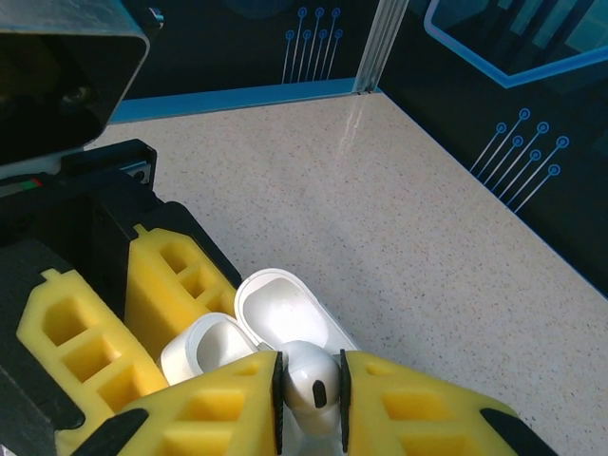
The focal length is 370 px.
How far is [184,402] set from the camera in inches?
2.59

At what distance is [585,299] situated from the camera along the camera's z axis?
20.59 inches

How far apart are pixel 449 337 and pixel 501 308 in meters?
0.099

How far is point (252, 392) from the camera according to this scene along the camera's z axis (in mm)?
68

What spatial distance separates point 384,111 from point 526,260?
39.1cm

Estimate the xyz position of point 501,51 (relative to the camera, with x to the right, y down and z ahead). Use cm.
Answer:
(31.7, -29.2, 59.7)

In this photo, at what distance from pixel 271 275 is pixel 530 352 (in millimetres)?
461

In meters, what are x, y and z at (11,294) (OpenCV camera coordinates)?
(-0.069, 0.015, 0.086)

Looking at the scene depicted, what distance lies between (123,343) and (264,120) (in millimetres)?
595

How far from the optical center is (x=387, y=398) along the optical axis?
2.69 inches

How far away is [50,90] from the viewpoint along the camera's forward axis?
0.248ft

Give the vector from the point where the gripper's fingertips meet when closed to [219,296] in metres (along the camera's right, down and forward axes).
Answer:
(-0.029, -0.013, 0.029)

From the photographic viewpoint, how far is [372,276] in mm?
471

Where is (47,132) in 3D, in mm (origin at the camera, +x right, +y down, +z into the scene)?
(-61, -23, 87)

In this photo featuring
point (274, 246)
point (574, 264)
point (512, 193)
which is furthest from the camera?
point (512, 193)

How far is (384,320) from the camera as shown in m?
0.432

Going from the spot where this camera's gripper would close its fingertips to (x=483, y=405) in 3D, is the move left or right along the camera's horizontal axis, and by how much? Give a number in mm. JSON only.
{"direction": "right", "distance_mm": 29}

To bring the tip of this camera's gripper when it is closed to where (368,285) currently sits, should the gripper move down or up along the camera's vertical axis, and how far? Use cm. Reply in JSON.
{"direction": "down", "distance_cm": 3.2}

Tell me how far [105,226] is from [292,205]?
0.410 m

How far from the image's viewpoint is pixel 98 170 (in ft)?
0.420

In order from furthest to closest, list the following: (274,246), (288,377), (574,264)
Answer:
(574,264) > (274,246) > (288,377)

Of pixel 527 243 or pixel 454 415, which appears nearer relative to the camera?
pixel 454 415

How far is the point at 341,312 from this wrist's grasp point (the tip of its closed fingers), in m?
0.342

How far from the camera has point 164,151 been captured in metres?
0.543

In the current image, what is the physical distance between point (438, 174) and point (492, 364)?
1.113ft

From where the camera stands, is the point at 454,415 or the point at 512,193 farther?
the point at 512,193

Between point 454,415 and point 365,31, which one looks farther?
point 365,31
